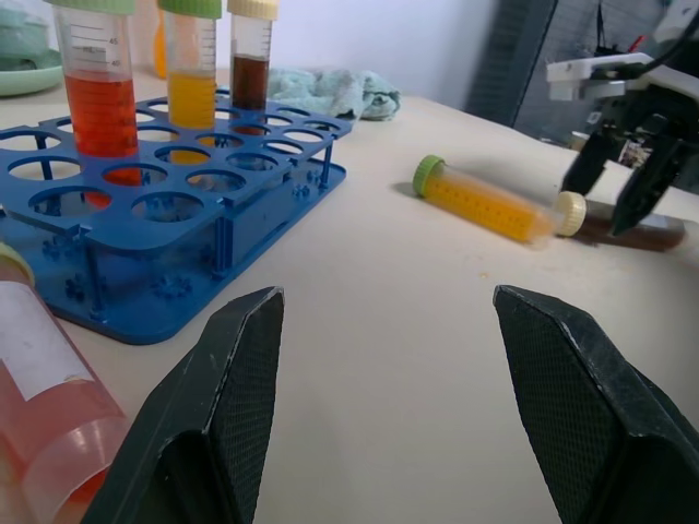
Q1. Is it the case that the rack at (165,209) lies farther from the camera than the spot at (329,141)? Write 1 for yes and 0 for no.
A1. 0

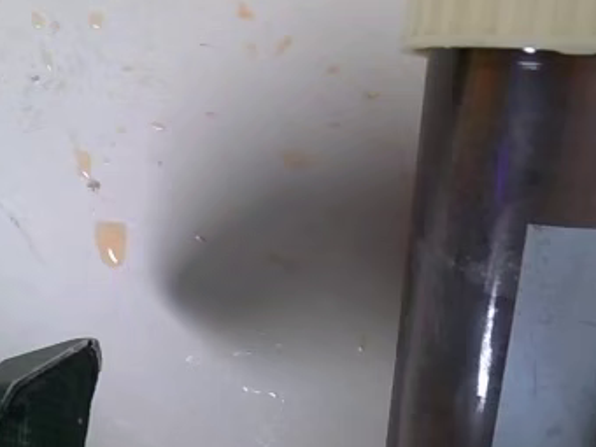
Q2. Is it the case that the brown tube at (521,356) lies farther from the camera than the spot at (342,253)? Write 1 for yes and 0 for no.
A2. 0

